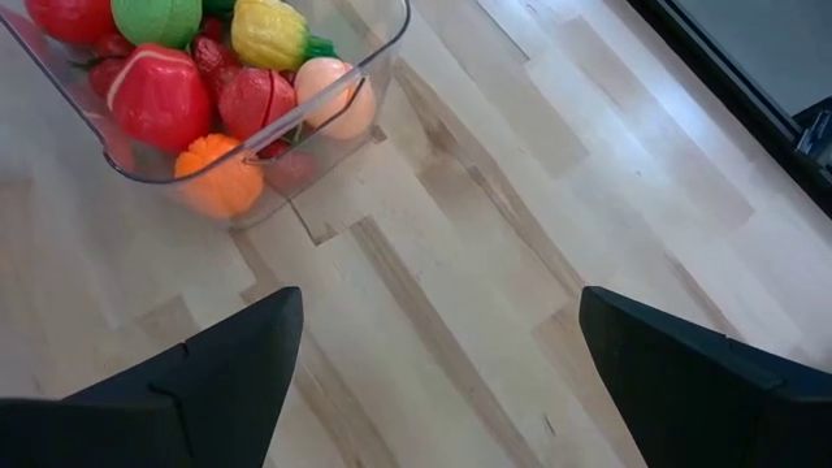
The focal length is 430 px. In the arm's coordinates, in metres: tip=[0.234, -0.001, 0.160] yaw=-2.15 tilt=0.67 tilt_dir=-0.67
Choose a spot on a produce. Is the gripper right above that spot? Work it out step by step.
Produce: pixel (276, 44)
Where the gripper would land: (410, 343)
Gap right in the image ≈ -0.095 m
Gap up in the image ≈ 0.191 m
Image right, in the arm's axes = (cos(yaw), sin(yaw)) = (cos(-2.15), sin(-2.15)) = (-0.547, -0.837)
Image up, in the arm's axes = (-sin(yaw), cos(yaw)) = (0.837, -0.547)
Move = gap right × image right + gap up × image up = -0.095 × (-0.547, -0.837) + 0.191 × (0.837, -0.547) = (0.212, -0.025) m
New position = tip + move = (0.234, -0.001) + (0.212, -0.025) = (0.446, -0.026) m
Length of the move = √(0.212² + (-0.025)²) = 0.213 m
Lined up (within 0.02 m)? 0.213 ≥ 0.02, so no
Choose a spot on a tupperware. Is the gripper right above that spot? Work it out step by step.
Tupperware: pixel (362, 24)
Where the gripper would land: (410, 343)
Gap right in the image ≈ -0.042 m
Gap up in the image ≈ 0.254 m
Image right, in the arm's axes = (cos(yaw), sin(yaw)) = (cos(-2.15), sin(-2.15)) = (-0.547, -0.837)
Image up, in the arm's axes = (-sin(yaw), cos(yaw)) = (0.837, -0.547)
Move = gap right × image right + gap up × image up = -0.042 × (-0.547, -0.837) + 0.254 × (0.837, -0.547) = (0.236, -0.104) m
New position = tip + move = (0.234, -0.001) + (0.236, -0.104) = (0.470, -0.105) m
Length of the move = √(0.236² + (-0.104)²) = 0.258 m
Lined up (within 0.02 m)? 0.258 ≥ 0.02, so no
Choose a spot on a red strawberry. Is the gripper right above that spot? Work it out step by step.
Red strawberry: pixel (105, 70)
Where the gripper would land: (410, 343)
Gap right in the image ≈ -0.200 m
Gap up in the image ≈ 0.164 m
Image right, in the arm's axes = (cos(yaw), sin(yaw)) = (cos(-2.15), sin(-2.15)) = (-0.547, -0.837)
Image up, in the arm's axes = (-sin(yaw), cos(yaw)) = (0.837, -0.547)
Move = gap right × image right + gap up × image up = -0.200 × (-0.547, -0.837) + 0.164 × (0.837, -0.547) = (0.247, 0.078) m
New position = tip + move = (0.234, -0.001) + (0.247, 0.078) = (0.481, 0.077) m
Length of the move = √(0.247² + 0.078²) = 0.259 m
Lined up (within 0.02 m)? 0.259 ≥ 0.02, so no
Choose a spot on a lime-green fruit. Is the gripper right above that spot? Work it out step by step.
Lime-green fruit: pixel (160, 21)
Where the gripper would land: (410, 343)
Gap right in the image ≈ -0.163 m
Gap up in the image ≈ 0.190 m
Image right, in the arm's axes = (cos(yaw), sin(yaw)) = (cos(-2.15), sin(-2.15)) = (-0.547, -0.837)
Image up, in the arm's axes = (-sin(yaw), cos(yaw)) = (0.837, -0.547)
Move = gap right × image right + gap up × image up = -0.163 × (-0.547, -0.837) + 0.190 × (0.837, -0.547) = (0.248, 0.033) m
New position = tip + move = (0.234, -0.001) + (0.248, 0.033) = (0.482, 0.032) m
Length of the move = √(0.248² + 0.033²) = 0.250 m
Lined up (within 0.02 m)? 0.250 ≥ 0.02, so no
